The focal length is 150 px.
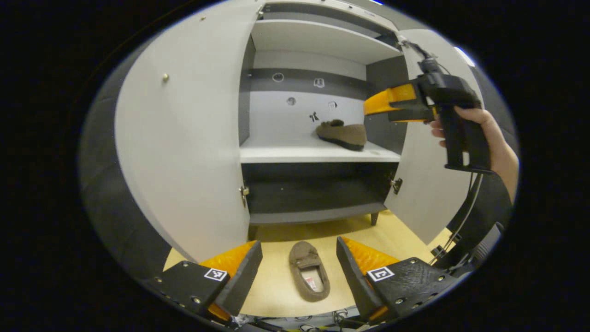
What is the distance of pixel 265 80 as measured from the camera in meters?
0.48

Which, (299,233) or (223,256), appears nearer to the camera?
(223,256)

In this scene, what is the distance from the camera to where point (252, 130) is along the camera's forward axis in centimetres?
56.0

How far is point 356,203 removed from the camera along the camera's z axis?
0.47m

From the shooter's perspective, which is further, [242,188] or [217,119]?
[242,188]

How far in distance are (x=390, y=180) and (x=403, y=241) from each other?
287mm

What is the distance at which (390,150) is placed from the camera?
45.4cm

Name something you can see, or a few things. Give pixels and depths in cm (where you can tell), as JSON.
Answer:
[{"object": "yellow floor", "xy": [276, 286]}, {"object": "shoe cabinet", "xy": [318, 157], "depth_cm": 34.6}]

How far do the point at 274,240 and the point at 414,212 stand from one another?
46.9 centimetres

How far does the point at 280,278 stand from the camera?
294 mm

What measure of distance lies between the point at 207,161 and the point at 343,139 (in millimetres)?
347

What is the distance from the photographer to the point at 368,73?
1.635ft

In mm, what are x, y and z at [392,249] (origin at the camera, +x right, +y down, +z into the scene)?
(343, 330, 357)

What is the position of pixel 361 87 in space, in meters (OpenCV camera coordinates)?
(0.294, -0.406, 0.522)

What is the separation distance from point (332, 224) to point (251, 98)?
64.3 cm

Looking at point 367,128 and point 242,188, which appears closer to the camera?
point 242,188

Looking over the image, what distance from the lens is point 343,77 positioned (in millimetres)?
497

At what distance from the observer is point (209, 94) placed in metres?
0.14
